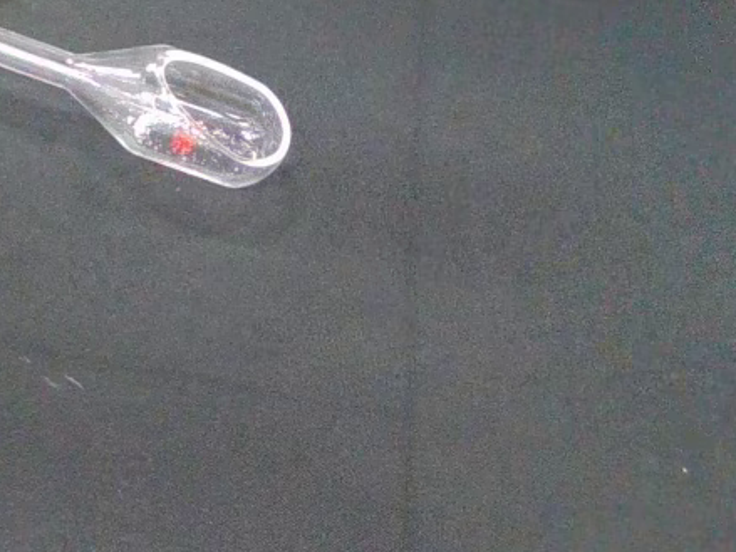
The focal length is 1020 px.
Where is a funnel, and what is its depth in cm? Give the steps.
Position in the image: (180, 109)
Endpoints: (111, 133), (141, 47)
Apparent size = √((141 − 111)² + (133 − 47)²) = 91 px
Real size ≈ 2.9 cm
Depth = focal length × real size / apparent size = 1020 × 2.9 / 91 = 32.5 cm
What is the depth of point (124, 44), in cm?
35.2
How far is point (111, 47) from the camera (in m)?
0.350
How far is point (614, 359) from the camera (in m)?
0.331
